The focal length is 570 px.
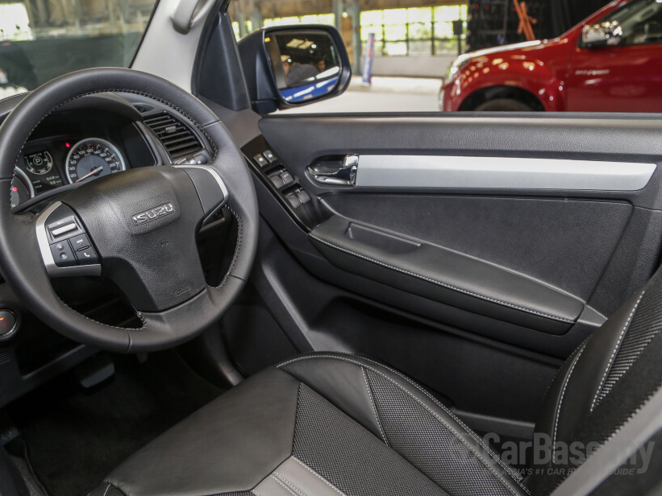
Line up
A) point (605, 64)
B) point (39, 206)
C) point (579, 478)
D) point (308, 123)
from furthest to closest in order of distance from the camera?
1. point (605, 64)
2. point (308, 123)
3. point (39, 206)
4. point (579, 478)

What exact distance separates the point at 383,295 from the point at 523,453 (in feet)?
1.62

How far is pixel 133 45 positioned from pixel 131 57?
0.03 m

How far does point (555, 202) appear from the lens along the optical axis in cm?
121

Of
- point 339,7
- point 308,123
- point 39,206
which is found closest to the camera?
point 39,206

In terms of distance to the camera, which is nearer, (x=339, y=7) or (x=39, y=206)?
(x=39, y=206)

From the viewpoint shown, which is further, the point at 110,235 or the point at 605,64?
the point at 605,64

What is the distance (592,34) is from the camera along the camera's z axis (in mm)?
2909

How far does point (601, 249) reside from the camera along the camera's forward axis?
117 cm

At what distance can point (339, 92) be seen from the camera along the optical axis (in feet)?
5.69

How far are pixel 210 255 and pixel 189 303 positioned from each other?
423 millimetres

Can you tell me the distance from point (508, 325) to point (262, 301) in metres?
0.67

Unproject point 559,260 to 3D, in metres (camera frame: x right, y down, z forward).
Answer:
(0.49, 0.03, 1.22)

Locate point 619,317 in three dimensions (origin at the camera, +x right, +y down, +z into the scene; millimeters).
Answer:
(331, 80, 654)

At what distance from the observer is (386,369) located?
1.07 m

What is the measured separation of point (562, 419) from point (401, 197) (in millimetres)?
794

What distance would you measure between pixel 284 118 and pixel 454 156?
1.64 feet

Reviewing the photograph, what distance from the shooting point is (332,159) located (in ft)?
4.87

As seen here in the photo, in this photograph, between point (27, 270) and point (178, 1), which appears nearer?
point (27, 270)

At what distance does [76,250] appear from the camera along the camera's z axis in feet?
2.92

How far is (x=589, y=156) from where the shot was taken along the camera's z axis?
1.16 metres

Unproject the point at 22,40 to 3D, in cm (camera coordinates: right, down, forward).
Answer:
(-78, -52, 141)

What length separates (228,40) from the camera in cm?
150
